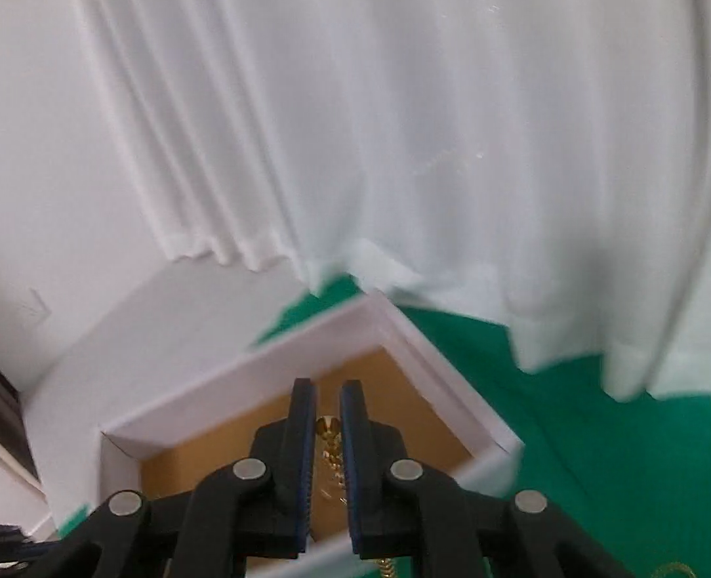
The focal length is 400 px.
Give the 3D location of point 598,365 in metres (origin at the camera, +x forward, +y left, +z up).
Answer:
(0.481, -0.340, -0.107)

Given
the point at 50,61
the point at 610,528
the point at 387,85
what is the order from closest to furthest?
the point at 610,528, the point at 387,85, the point at 50,61

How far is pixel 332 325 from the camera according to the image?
0.567m

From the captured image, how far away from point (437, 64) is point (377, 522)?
18.12 inches

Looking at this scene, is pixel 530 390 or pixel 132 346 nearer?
pixel 530 390

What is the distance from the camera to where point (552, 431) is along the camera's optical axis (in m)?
0.436

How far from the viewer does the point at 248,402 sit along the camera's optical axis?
0.575m

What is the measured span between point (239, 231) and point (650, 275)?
798 millimetres

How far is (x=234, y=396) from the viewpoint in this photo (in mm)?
559

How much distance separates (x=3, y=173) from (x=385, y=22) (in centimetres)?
95.1

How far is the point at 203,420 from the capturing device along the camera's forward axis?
55.8 centimetres

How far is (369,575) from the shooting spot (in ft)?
1.178

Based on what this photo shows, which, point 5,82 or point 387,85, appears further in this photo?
point 5,82

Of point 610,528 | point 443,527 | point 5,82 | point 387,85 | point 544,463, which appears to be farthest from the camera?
point 5,82

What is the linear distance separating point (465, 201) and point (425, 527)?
0.498 metres

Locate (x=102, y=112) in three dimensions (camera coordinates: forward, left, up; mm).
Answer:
(839, 664, 470)

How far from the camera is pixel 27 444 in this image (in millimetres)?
707

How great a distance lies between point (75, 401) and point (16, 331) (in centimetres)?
31.9

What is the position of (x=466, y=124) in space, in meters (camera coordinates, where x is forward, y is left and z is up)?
(0.436, -0.133, 0.193)

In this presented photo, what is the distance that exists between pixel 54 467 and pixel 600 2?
3.506 feet

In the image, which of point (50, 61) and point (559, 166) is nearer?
point (559, 166)

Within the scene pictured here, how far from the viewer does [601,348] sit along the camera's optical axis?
48.3 cm

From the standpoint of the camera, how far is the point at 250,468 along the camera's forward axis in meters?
0.077
